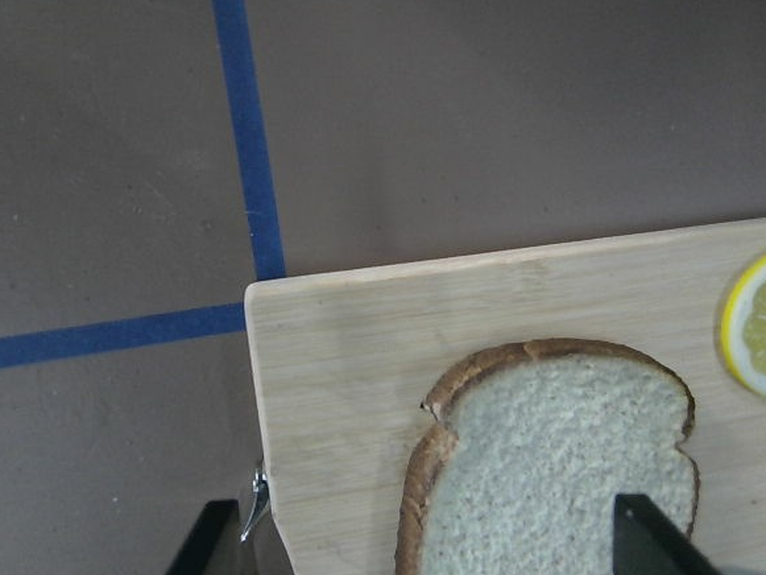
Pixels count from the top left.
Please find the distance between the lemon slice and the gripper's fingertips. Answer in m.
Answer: About 0.149 m.
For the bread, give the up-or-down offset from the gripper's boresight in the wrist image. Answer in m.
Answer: Up: 0.008 m.
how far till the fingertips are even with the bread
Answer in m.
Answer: About 0.046 m.
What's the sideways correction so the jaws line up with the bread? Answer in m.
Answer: Right: 0.046 m.
